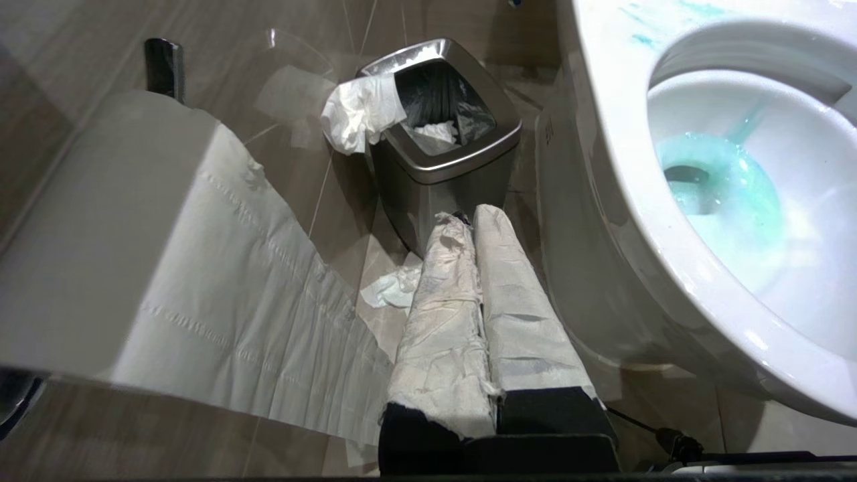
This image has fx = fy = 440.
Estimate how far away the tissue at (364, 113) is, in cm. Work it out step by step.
Real size ≈ 10.4 cm
Opposite edges: (322, 127), (400, 102)
Apparent size = √((400 − 322)² + (127 − 102)²) = 82 px
Depth = focal length × real size ÷ apparent size = 440 × 10.4 ÷ 82 = 55.8 cm
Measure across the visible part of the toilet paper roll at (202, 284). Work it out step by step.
Real size ≈ 10.5 cm
Opposite edges: (178, 395), (235, 136)
Apparent size = √((235 − 178)² + (395 − 136)²) = 265 px
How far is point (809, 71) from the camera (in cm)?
49.7
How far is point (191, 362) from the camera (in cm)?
15.9
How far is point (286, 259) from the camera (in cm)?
23.5
